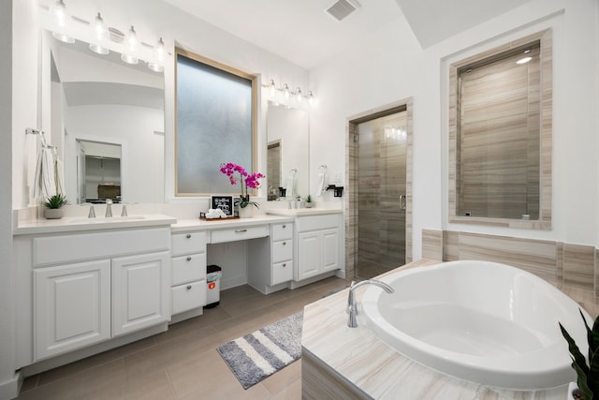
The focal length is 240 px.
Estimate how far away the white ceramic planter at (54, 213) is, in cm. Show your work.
Edge pixels: (43, 213), (63, 213)
Real span ≈ 14.6 cm
Apparent span = 63 - 43 = 20 px
Distance from the camera = focal length × real span / apparent span = 240 × 14.6 / 20 = 175.2 cm
